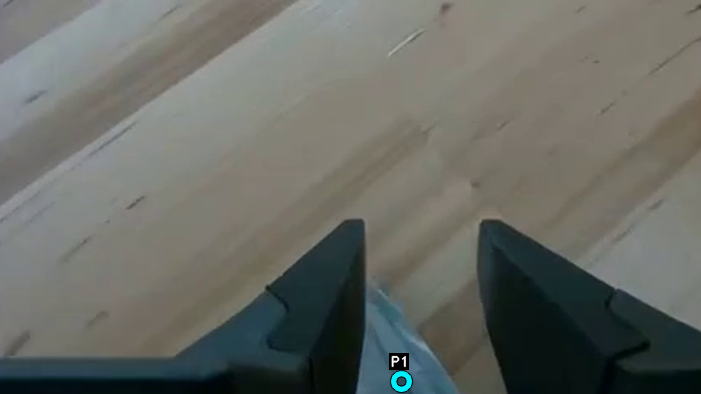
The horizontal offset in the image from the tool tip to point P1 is 0.006 m left.
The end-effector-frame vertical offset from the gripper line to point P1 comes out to 0.020 m down.
